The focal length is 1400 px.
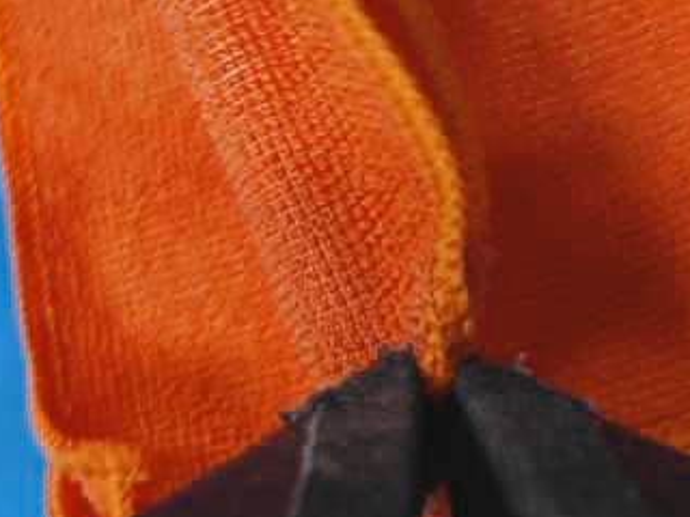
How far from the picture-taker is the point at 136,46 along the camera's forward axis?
0.213 meters

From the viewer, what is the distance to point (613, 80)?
0.197 meters

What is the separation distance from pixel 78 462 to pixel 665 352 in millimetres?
83

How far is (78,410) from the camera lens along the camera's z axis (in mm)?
202

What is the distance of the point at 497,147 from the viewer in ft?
0.646

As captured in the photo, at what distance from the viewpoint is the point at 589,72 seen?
0.198 metres

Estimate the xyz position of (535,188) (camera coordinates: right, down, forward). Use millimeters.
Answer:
(26, -10, 195)

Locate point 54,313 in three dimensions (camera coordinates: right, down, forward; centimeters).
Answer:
(-4.3, 0.8, 20.8)

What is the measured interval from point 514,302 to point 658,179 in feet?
0.085

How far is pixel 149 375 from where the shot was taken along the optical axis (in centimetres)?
20.2

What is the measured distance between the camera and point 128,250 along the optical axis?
8.18 inches

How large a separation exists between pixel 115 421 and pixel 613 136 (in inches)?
3.19

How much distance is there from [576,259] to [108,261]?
2.70 inches

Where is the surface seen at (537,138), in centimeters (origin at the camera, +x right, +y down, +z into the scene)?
(2.7, -1.7, 19.7)

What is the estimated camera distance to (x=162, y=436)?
0.652 ft

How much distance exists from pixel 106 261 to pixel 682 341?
0.275 ft

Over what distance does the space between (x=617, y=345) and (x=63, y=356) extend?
80 millimetres

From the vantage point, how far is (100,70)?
216 mm
